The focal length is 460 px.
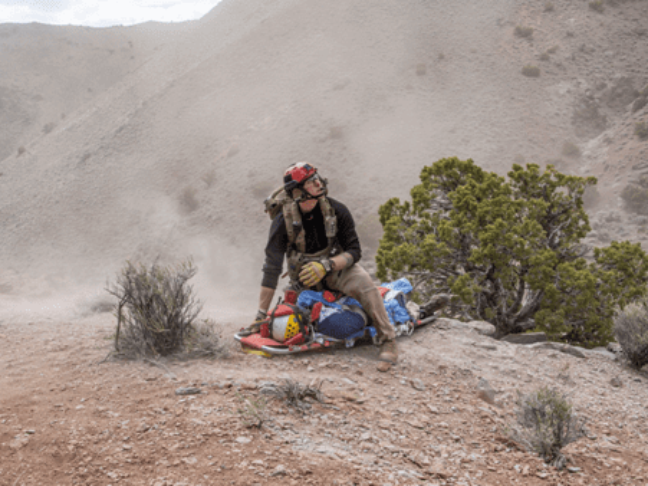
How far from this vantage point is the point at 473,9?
127 ft

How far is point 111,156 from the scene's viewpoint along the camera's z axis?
31.3 meters

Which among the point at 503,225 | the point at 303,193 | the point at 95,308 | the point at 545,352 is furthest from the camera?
the point at 95,308

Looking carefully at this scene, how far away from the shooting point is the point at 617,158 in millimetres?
24152

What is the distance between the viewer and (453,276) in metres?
7.53

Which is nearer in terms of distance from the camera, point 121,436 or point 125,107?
point 121,436

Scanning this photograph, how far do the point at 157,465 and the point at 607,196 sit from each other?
24.8m

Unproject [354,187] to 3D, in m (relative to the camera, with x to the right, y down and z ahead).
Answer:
(1.70, -3.15, 26.03)

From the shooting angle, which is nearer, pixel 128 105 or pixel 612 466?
pixel 612 466

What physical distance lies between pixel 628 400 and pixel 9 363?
20.7 feet

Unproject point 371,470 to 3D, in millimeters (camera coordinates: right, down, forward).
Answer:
(265, 1279, 2573)

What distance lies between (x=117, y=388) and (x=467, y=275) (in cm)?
545

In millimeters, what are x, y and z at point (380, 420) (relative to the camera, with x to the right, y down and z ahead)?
(404, 1284, 3316)

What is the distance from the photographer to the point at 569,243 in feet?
25.5

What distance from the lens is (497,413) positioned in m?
3.81

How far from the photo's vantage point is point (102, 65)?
59344 mm

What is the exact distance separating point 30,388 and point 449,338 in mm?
4434

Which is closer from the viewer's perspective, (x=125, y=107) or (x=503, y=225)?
(x=503, y=225)

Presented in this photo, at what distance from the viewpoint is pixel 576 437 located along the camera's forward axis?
10.5 ft

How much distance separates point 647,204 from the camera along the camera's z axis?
68.6ft

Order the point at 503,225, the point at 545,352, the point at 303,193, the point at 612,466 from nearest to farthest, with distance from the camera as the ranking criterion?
the point at 612,466 → the point at 303,193 → the point at 545,352 → the point at 503,225

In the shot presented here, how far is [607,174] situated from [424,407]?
2463cm

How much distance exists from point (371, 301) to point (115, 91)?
43.8m
